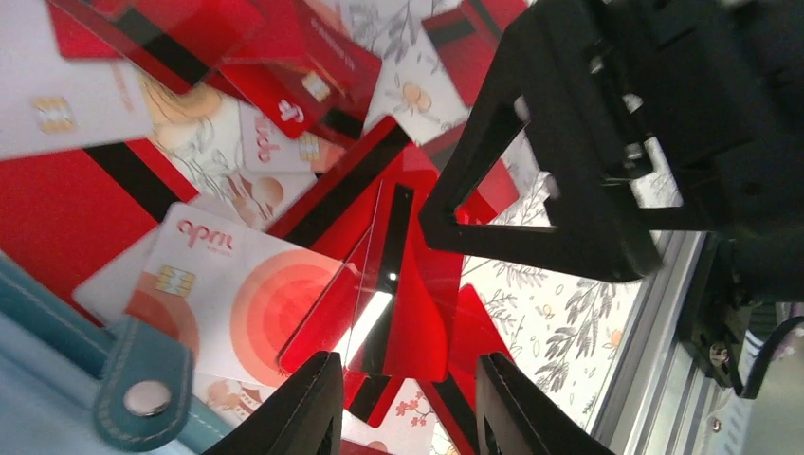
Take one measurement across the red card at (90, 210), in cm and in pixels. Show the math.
Actual span ≈ 3.8 cm
Edge pixels: (43, 155), (124, 250)
Span in the image = √((124 − 43)² + (250 − 155)²) = 125 px
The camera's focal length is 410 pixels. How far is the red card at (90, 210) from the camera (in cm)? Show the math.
Depth = focal length × actual span / span in the image = 410 × 3.8 / 125 = 12.5 cm
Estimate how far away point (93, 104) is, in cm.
13.9
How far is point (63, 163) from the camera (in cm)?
13.3
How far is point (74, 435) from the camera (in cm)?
11.9
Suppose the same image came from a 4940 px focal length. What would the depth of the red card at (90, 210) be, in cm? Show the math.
Depth = focal length × actual span / span in the image = 4940 × 3.8 / 125 = 150.2 cm
